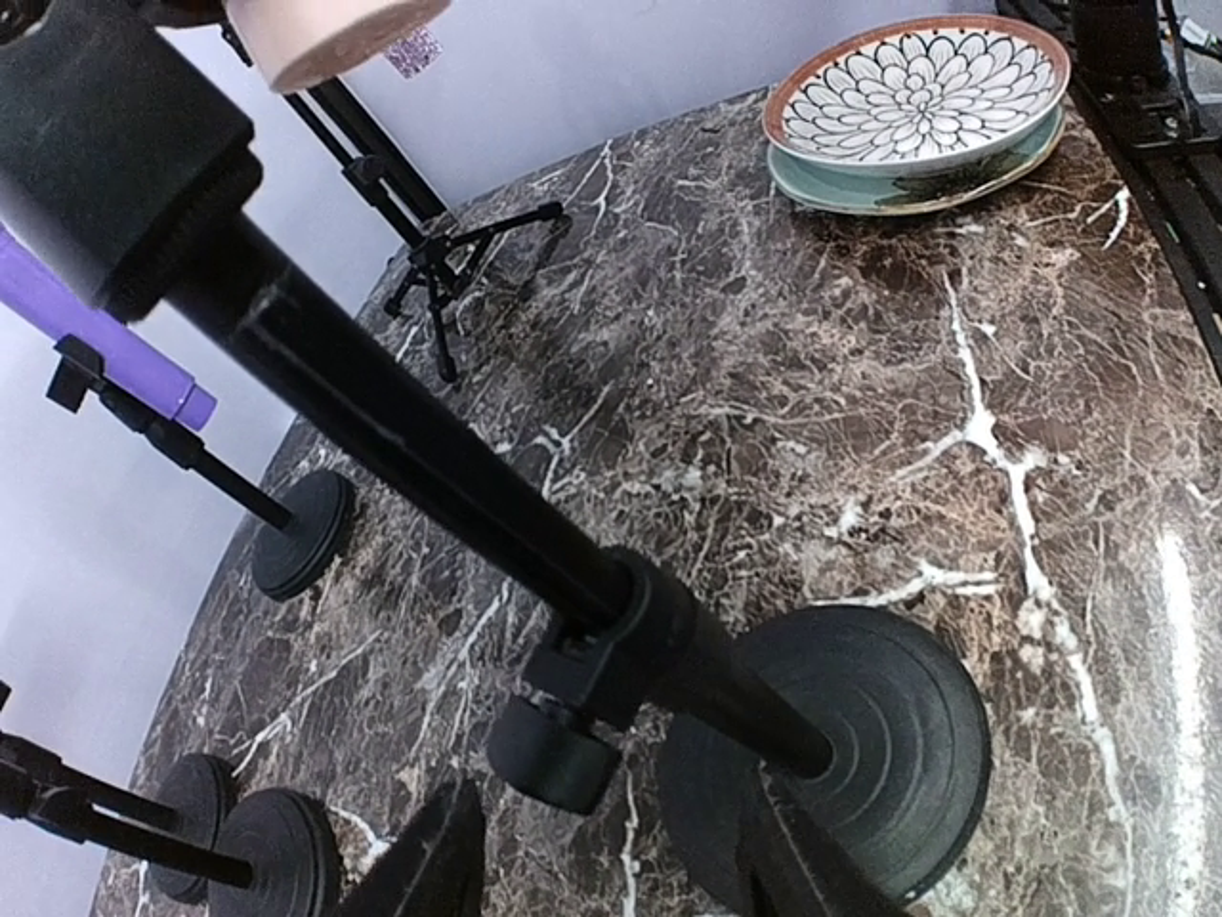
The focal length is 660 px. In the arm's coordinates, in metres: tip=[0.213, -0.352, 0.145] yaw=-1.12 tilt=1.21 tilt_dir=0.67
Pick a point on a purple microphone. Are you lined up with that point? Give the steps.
Purple microphone: pixel (62, 323)
Where the gripper would land, going straight down: (611, 808)
Error right in the image: about -0.290 m
Error up in the image: about 0.226 m
Image right, in the arm's axes = (cos(yaw), sin(yaw)) = (cos(-1.12), sin(-1.12)) = (0.436, -0.900)
Image up, in the arm's axes = (-sin(yaw), cos(yaw)) = (0.900, 0.436)
Move = error right * image right + error up * image up = -0.290 * (0.436, -0.900) + 0.226 * (0.900, 0.436) = (0.077, 0.360) m
Goal = tip + move = (0.213, -0.352) + (0.077, 0.360) = (0.290, 0.008) m
Length of the move = sqrt(0.077^2 + 0.360^2) = 0.368 m
Lined up (within 0.02 m)? 0.368 >= 0.02, so no
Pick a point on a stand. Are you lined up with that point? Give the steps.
Stand: pixel (302, 535)
Where the gripper would land, going straight down: (611, 808)
Error right in the image: about -0.312 m
Error up in the image: about 0.231 m
Image right, in the arm's axes = (cos(yaw), sin(yaw)) = (cos(-1.12), sin(-1.12)) = (0.436, -0.900)
Image up, in the arm's axes = (-sin(yaw), cos(yaw)) = (0.900, 0.436)
Move = error right * image right + error up * image up = -0.312 * (0.436, -0.900) + 0.231 * (0.900, 0.436) = (0.072, 0.382) m
Goal = tip + move = (0.213, -0.352) + (0.072, 0.382) = (0.285, 0.030) m
Length of the move = sqrt(0.072^2 + 0.382^2) = 0.389 m
Lined up (within 0.02 m)? 0.389 >= 0.02, so no
